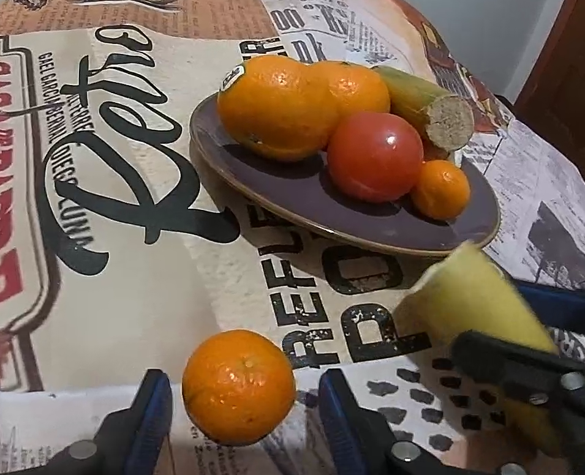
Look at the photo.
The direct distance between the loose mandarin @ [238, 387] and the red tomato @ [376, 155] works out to 4.9 in.
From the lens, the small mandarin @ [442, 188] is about 7.4 in away.
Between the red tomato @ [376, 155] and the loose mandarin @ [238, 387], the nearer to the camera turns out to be the loose mandarin.
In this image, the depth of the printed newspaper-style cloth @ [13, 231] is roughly 5.7 in.
